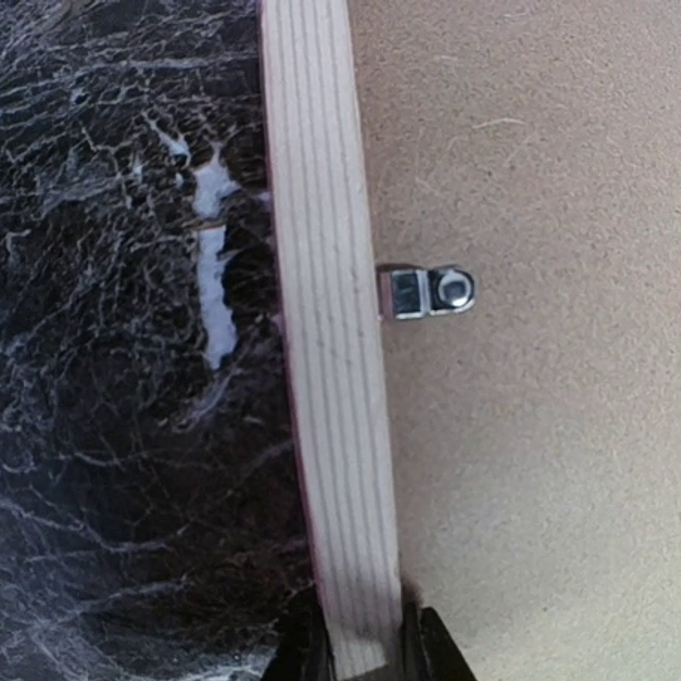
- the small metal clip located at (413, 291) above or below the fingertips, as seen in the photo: above
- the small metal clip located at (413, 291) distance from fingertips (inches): 3
